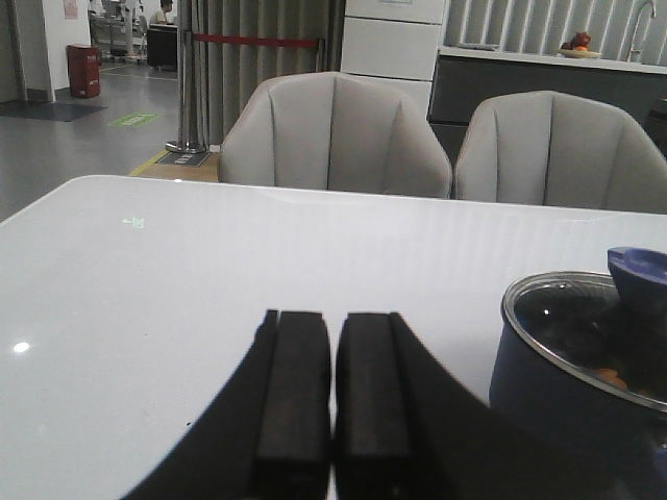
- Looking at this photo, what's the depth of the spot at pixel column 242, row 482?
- 61 mm
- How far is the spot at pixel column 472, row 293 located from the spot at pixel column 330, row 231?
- 221 mm
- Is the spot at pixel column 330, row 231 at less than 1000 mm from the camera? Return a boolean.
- true
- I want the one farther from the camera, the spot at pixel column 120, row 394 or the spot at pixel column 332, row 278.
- the spot at pixel column 332, row 278
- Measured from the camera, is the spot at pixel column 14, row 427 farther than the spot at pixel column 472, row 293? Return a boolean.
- false
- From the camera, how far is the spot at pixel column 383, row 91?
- 1147 mm
